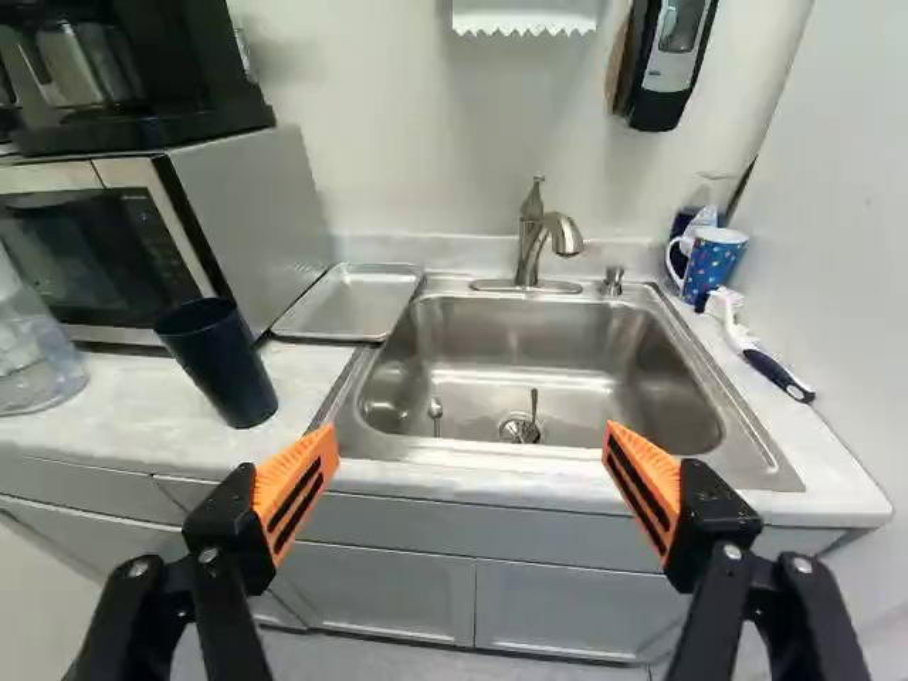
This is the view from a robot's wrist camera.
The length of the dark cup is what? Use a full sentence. The true length of the dark cup, not its pixel size, is 0.18 m.
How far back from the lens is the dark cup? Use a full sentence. As far as I can tell, the dark cup is 0.38 m from the camera.
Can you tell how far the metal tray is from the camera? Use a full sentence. The camera's distance to the metal tray comes out to 0.74 m.
